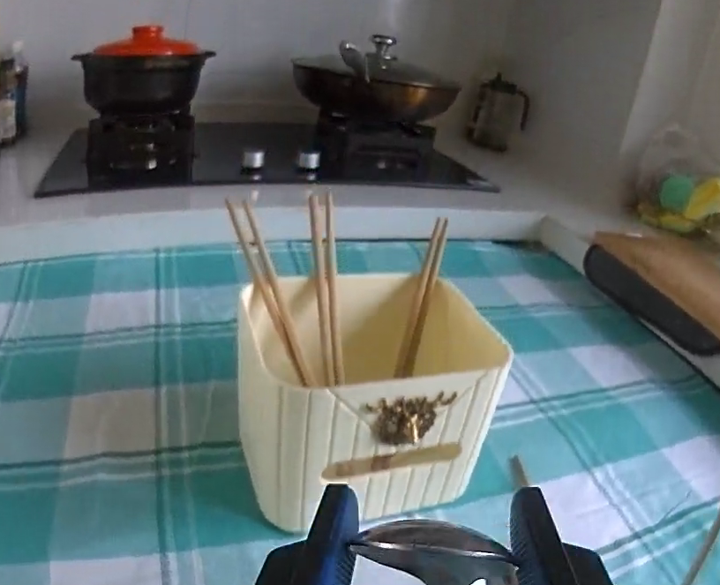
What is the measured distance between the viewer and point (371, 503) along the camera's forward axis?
345 mm

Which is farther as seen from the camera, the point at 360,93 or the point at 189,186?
the point at 360,93

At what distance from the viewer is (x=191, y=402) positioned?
1.445ft

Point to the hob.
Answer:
(268, 160)

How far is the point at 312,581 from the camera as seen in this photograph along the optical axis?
80 mm

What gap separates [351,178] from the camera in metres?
0.853

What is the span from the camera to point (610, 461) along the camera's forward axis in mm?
435

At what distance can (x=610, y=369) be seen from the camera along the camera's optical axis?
1.886ft

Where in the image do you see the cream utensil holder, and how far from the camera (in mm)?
(374, 398), 298 mm

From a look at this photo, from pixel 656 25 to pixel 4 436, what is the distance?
1154 millimetres

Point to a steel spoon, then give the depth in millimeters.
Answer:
(431, 541), 104 millimeters

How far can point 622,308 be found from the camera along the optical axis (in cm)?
72.5

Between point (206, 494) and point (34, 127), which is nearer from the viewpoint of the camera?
point (206, 494)

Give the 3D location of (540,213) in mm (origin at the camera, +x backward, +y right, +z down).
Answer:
(-865, 295, -137)

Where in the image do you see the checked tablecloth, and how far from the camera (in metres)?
[83,451], 0.373 metres

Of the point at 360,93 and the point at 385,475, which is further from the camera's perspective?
the point at 360,93

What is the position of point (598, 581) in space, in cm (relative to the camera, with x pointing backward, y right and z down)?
(-7.4, 3.9, 4.7)

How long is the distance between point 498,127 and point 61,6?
1.052 metres

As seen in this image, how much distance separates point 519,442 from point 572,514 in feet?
0.283

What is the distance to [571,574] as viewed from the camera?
0.076m

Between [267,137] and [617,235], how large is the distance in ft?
2.178
